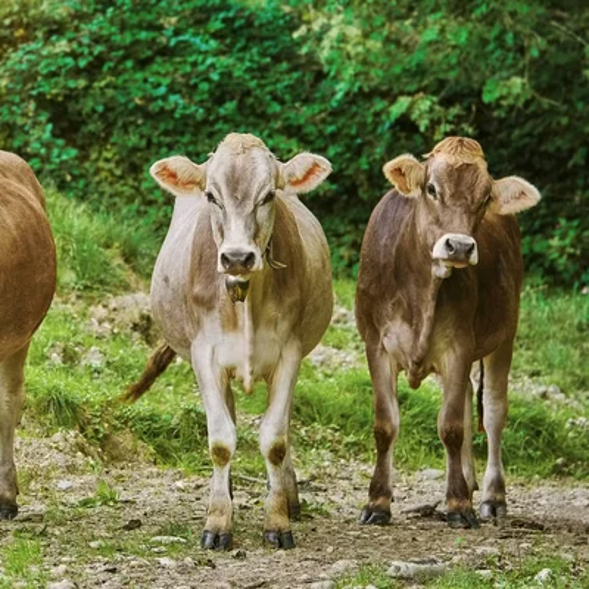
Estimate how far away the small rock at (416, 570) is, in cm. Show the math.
Endpoints: (387, 569), (445, 572)
Physical size ≈ 27.4 cm
Apparent size = √((445 - 387)² + (572 - 569)²) = 58 px
Focal length ≈ 3060 px
Depth = focal length × physical size / apparent size = 3060 × 27.4 / 58 = 1445.6 cm
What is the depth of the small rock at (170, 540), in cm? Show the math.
Endpoints: (150, 539), (186, 539)
Physical size ≈ 19.5 cm
Apparent size = 186 - 150 = 36 px
Depth = focal length × physical size / apparent size = 3060 × 19.5 / 36 = 1657.5 cm
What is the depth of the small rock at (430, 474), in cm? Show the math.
Endpoints: (418, 474), (445, 474)
Physical size ≈ 20.4 cm
Apparent size = 445 - 418 = 27 px
Depth = focal length × physical size / apparent size = 3060 × 20.4 / 27 = 2312.0 cm
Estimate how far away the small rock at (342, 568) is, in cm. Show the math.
Endpoints: (327, 571), (357, 562)
Physical size ≈ 15.3 cm
Apparent size = √((357 - 327)² + (571 - 562)²) = 31 px
Depth = focal length × physical size / apparent size = 3060 × 15.3 / 31 = 1510.3 cm
